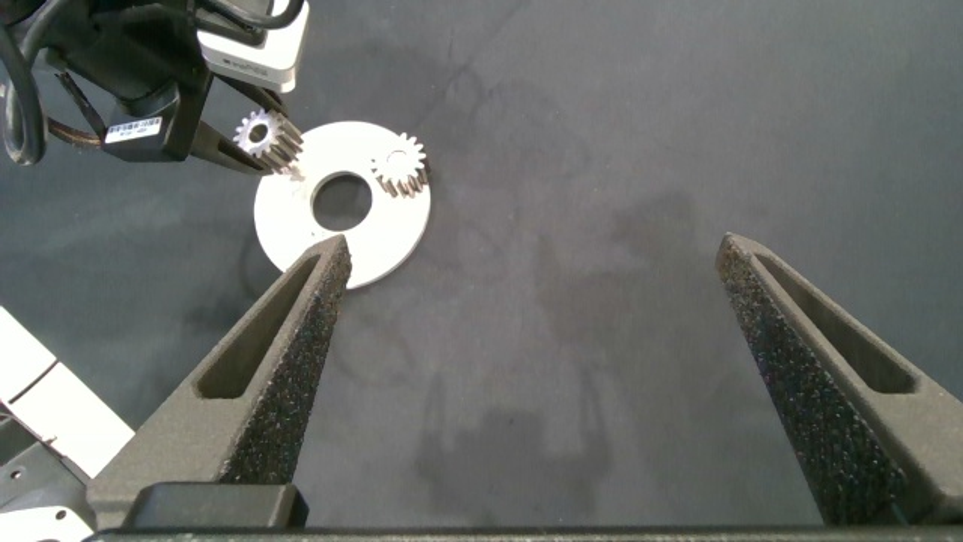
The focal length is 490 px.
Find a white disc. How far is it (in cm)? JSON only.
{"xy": [342, 143], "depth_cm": 39.4}
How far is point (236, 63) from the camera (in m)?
0.23
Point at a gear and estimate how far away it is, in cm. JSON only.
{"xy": [399, 167], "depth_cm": 36.8}
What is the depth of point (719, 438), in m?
0.33
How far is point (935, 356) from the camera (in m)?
0.33
